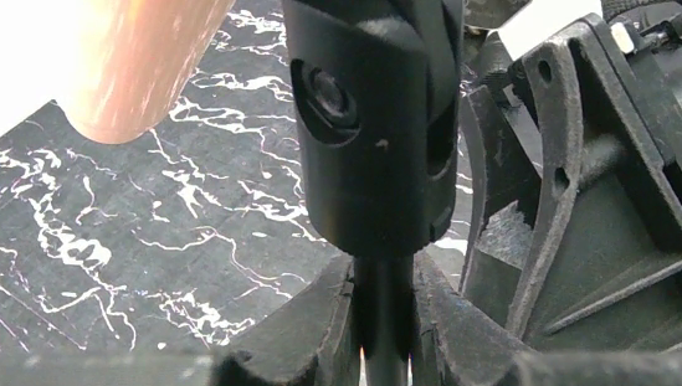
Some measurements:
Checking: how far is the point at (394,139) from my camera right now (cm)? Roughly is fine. Approx. 8 cm.
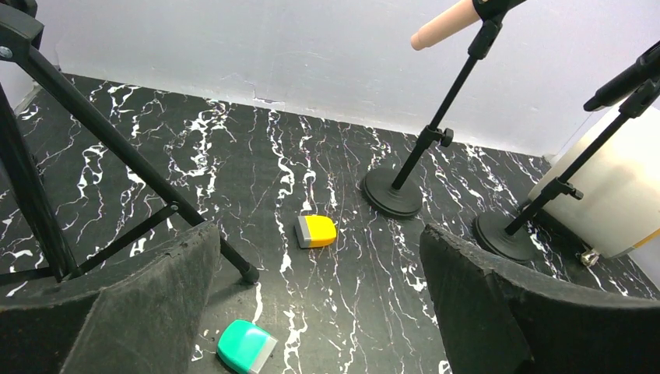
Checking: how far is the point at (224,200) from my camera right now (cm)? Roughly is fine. Approx. 48 cm.
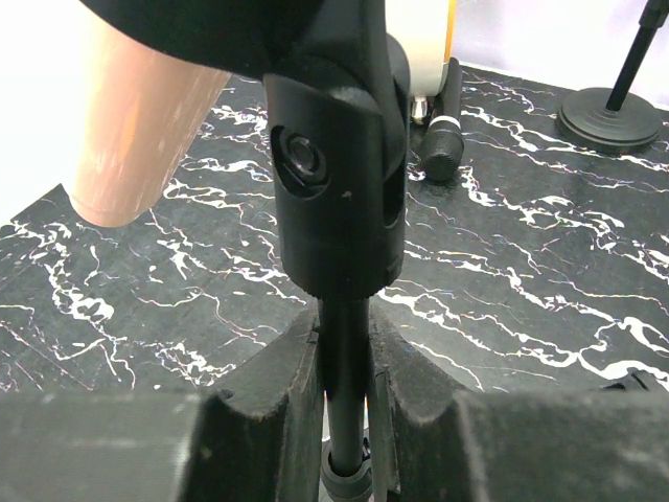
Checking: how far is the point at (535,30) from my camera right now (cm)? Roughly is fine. Approx. 60 cm.
